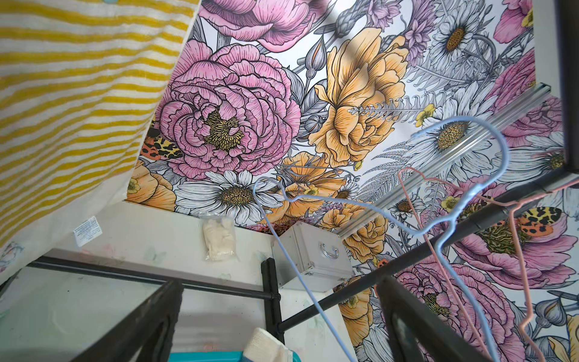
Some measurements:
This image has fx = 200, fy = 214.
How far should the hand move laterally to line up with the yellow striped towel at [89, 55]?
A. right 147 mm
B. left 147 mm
B
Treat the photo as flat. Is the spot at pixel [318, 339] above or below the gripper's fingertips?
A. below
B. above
A
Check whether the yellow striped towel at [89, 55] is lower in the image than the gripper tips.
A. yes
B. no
B
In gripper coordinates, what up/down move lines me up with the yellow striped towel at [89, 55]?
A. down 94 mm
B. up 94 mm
B
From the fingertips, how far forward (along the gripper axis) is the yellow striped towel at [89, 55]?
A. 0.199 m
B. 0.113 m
B
